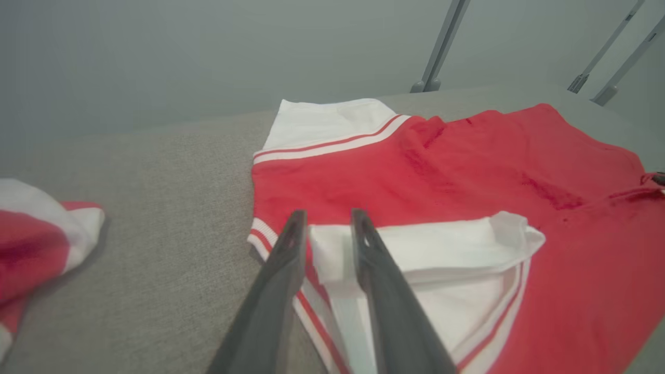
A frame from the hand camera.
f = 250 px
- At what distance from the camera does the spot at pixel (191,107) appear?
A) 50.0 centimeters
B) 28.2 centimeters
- A
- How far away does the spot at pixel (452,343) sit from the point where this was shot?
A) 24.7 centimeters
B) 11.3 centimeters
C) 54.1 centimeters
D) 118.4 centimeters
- B
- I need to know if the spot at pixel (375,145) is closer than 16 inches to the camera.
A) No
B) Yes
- B
